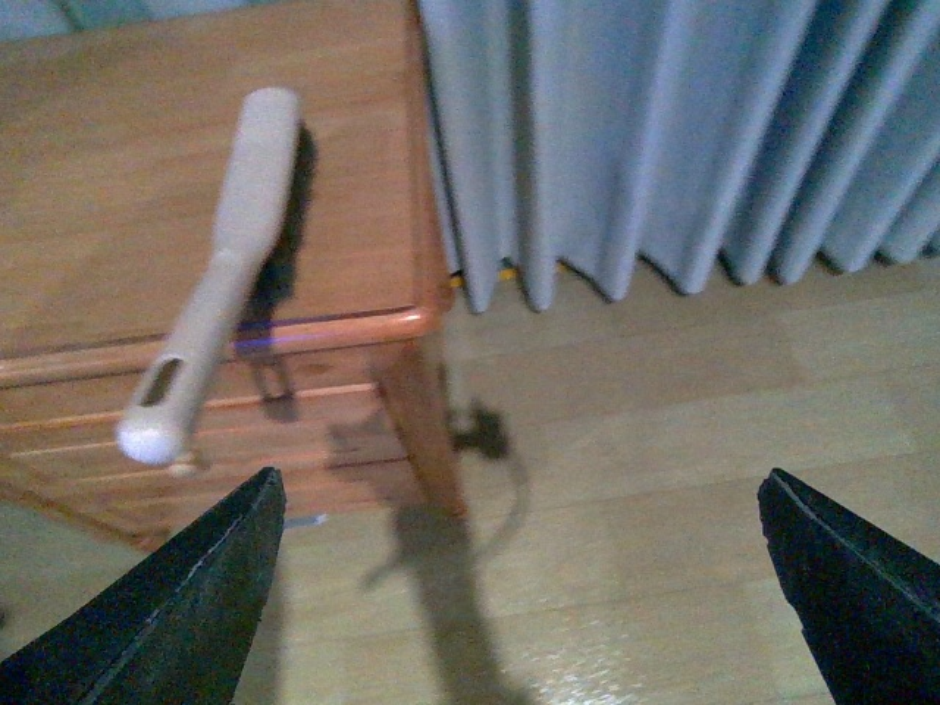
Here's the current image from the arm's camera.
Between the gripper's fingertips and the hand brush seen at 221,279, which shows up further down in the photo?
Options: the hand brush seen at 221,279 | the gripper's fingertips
the gripper's fingertips

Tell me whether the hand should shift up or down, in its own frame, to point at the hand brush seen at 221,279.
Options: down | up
down

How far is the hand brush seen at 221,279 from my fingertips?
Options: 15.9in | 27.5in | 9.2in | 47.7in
9.2in

